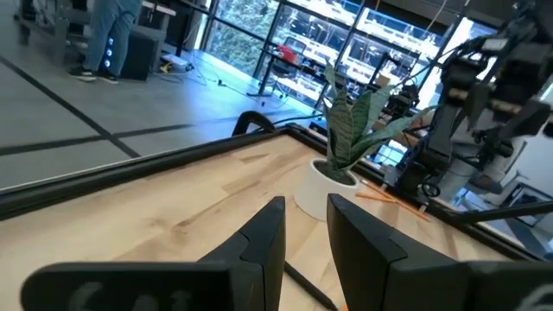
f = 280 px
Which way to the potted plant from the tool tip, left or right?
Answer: right
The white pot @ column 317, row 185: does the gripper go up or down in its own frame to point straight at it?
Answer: down
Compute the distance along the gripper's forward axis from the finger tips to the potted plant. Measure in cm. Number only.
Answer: 33
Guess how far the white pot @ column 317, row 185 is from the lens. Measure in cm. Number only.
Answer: 47
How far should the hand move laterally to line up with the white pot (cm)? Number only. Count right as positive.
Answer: 5
